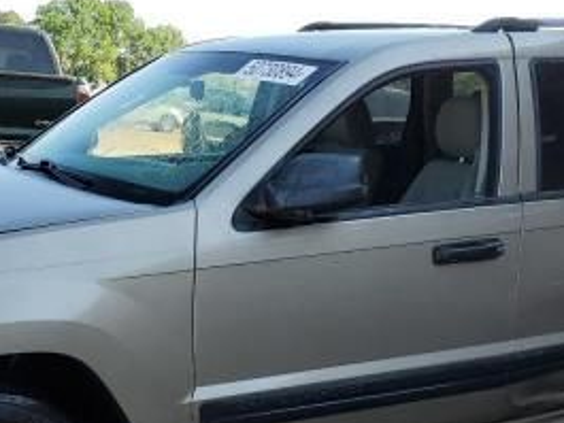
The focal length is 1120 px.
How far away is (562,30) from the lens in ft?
13.6

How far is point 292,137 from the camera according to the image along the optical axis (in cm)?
346

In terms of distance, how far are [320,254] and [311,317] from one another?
0.65ft

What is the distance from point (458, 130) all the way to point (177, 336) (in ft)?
4.50

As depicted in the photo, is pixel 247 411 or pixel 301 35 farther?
pixel 301 35

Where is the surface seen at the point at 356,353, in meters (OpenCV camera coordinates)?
(0.24, 0.45, 3.54)

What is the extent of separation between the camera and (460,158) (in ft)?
13.0

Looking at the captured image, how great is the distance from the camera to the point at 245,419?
337 centimetres

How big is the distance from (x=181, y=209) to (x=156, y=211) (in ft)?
0.24

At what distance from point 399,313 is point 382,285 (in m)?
0.12

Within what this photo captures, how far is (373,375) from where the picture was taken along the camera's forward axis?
141 inches

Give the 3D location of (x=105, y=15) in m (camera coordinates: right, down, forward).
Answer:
(-6.34, -6.98, 40.76)

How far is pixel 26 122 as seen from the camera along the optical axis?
9755mm

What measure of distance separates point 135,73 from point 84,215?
5.10ft

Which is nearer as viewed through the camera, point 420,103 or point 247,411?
point 247,411

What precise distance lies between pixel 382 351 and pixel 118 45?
38971mm

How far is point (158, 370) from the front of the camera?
3.21 metres

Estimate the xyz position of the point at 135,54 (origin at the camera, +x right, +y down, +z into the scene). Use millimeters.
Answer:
(-5510, -5859, 42473)

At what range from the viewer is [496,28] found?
4071 millimetres

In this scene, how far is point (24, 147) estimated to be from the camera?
14.3ft

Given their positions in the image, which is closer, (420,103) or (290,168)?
(290,168)
